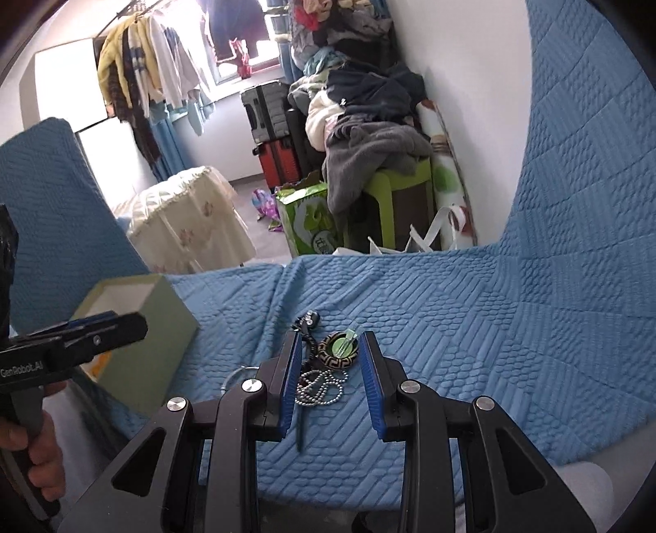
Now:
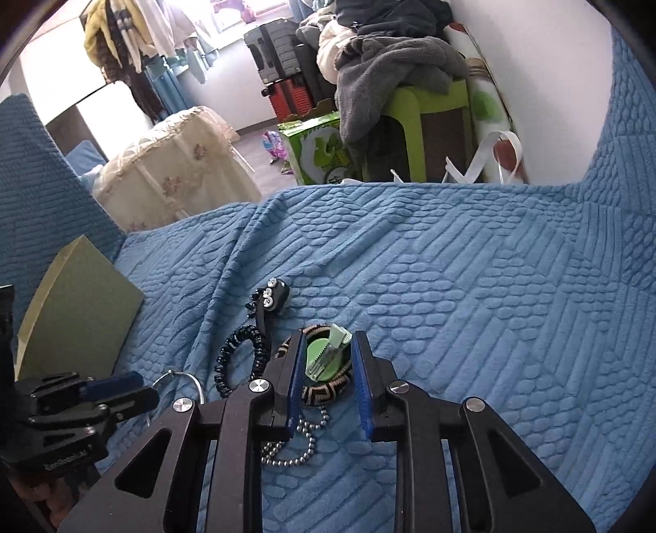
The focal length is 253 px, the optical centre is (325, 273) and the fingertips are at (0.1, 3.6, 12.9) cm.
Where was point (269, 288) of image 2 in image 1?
[309, 315]
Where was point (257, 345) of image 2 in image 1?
[309, 342]
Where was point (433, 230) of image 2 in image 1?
[396, 283]
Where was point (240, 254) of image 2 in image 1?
[283, 298]
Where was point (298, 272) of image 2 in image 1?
[321, 308]
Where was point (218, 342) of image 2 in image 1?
[277, 347]
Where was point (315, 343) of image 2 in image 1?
[338, 341]
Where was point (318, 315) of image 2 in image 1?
[336, 329]
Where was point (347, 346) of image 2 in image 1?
[355, 339]
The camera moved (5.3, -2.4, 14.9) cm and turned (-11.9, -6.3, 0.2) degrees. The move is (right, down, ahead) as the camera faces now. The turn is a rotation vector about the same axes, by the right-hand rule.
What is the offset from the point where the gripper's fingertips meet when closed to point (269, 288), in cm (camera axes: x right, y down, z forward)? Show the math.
Same point in image 1: (309, 315)
Lens distortion: small
Without the rotation = (309, 315) rotated by (11.9, 6.3, -0.2) degrees = (337, 262)
Shift in x = 337 - 269 = 68 px
Pixels from centre = 337 - 325 = 12 px
Depth = (focal length * move right - pixels from centre * move ahead) / shift = (253 * 5.3 - 12 * 14.9) / 68 = (1340.9 - 178.8) / 68 = 1162.1 / 68 = 17.1 cm
Right of the camera = (x - centre x) * depth / focal length = (269 - 325) * 17.1 / 253 = -3.8 cm
Down from the camera = (y - centre y) * depth / focal length = (288 - 273) * 17.1 / 253 = 1.0 cm
Offset = (right, down, depth) - fingertips = (-3.8, 1.0, 17.1) - (0.1, 3.6, 12.9) = (-3.9, -2.6, 4.2) cm
Would the fingertips close on that exact spot? no
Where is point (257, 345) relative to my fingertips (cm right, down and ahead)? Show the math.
Same point in image 1: (309, 342)
Lens distortion: small
Without the rotation = (309, 342) rotated by (11.9, 6.3, -0.2) degrees = (337, 288)
Shift in x = 337 - 257 = 80 px
Pixels from centre = 337 - 325 = 12 px
Depth = (focal length * move right - pixels from centre * move ahead) / shift = (253 * 5.3 - 12 * 14.9) / 80 = (1340.9 - 178.8) / 80 = 1162.1 / 80 = 14.5 cm
Right of the camera: about -4.2 cm
Down from the camera: about 4.4 cm
Offset = (right, down, depth) - fingertips = (-4.2, 4.4, 14.5) - (0.1, 3.6, 12.9) = (-4.3, 0.8, 1.6) cm
Would the fingertips close on that exact spot? maybe
